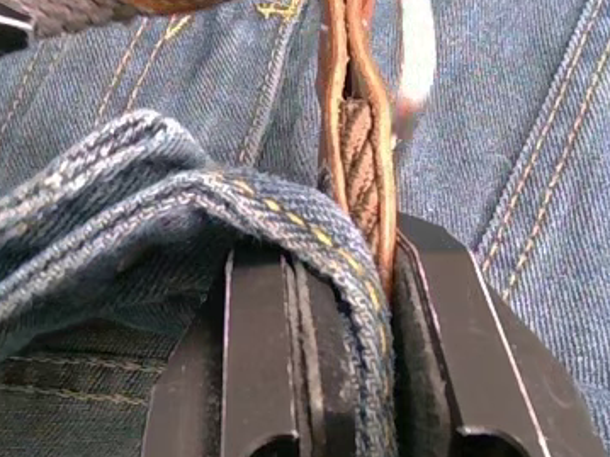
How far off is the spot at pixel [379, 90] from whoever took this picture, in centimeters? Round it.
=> 8
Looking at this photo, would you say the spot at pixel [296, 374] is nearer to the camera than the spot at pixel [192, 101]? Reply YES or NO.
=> YES
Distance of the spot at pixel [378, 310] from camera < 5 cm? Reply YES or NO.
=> NO
